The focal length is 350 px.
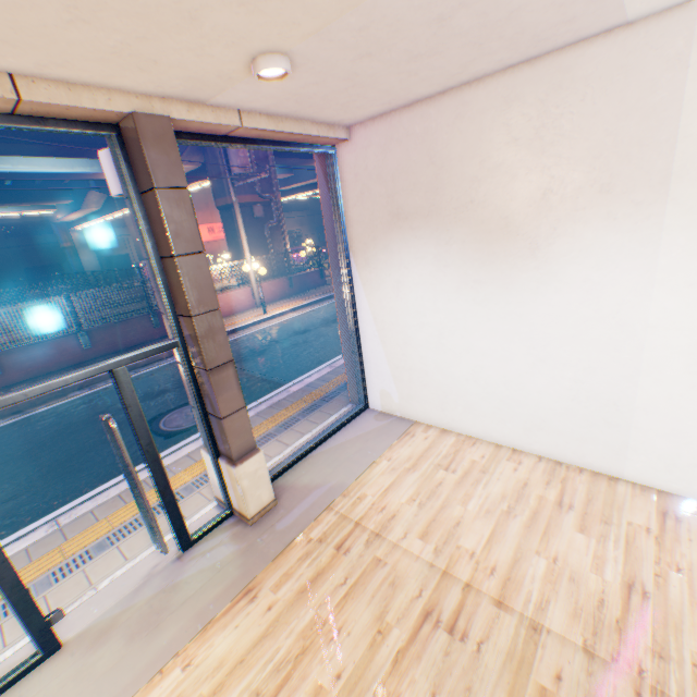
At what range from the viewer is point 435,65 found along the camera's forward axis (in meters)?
3.10

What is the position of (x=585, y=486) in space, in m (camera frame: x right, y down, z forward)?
(2.74, 1.59, 4.03)

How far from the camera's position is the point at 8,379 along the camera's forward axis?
10.2 metres

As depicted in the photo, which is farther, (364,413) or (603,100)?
(364,413)

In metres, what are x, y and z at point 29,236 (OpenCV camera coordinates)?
(-38.33, -13.43, 41.94)

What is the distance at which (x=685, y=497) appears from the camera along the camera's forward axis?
3.71 m

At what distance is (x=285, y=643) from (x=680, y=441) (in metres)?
4.26

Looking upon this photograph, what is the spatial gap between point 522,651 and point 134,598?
3542 mm

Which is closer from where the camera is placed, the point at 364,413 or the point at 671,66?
the point at 671,66

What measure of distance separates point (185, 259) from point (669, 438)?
5.17 m

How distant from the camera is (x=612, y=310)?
3.56 metres

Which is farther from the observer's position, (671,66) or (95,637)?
(95,637)

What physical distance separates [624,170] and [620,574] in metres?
3.60

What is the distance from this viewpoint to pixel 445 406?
5.29m

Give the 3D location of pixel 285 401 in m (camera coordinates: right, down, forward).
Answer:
(-1.27, 1.07, 7.05)

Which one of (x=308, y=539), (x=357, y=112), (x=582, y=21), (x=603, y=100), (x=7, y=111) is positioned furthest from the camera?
(x=357, y=112)

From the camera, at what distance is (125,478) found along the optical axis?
5.68 metres

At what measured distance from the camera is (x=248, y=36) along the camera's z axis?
224cm

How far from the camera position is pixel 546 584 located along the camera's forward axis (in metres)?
3.07

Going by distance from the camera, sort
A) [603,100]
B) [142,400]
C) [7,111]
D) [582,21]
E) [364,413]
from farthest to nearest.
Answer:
[142,400], [364,413], [603,100], [582,21], [7,111]

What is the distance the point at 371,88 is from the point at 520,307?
111 inches

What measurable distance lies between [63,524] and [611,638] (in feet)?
19.8

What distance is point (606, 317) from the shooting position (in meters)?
3.62
